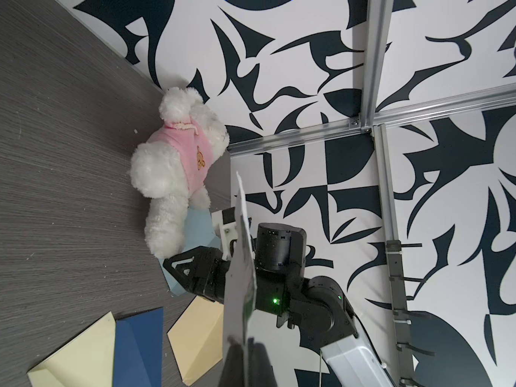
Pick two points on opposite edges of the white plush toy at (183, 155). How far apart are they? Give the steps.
Actual span ≈ 24.6 cm
Opposite edges: (144, 231), (208, 108)
Apparent span = √((208 − 144)² + (231 − 108)²) = 139 px
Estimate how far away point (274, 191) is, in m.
0.810
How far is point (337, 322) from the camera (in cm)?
31.5
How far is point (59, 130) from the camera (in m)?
0.320
